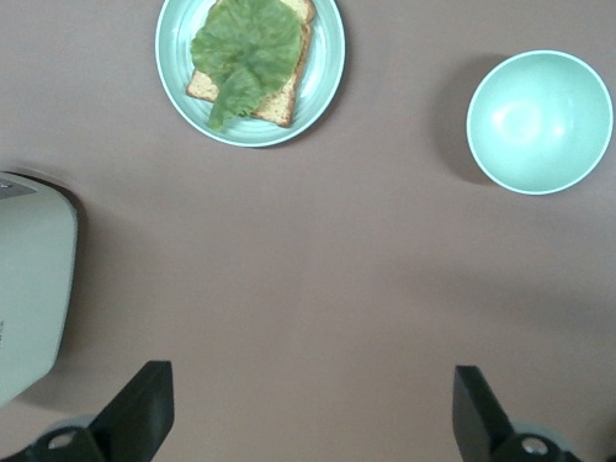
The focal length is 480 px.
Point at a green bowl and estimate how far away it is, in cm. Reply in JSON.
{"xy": [541, 112], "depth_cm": 48.9}
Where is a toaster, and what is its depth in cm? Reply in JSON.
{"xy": [10, 223], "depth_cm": 45.1}
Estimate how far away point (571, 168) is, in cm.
46.8
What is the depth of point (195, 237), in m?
0.555
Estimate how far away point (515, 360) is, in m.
0.545
